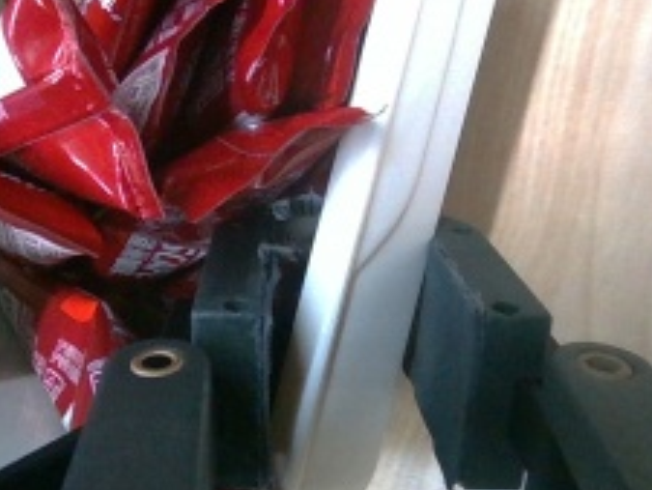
I want to know how far point (337, 488) is from the camera. Use cm. Return JSON. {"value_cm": 9.3}
From where this photo was taken, how far away is point (604, 24) (cm)? Return JSON. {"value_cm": 12.6}
Could you estimate how far point (82, 317) is from the camera (cm)? Return JSON. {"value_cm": 9.7}
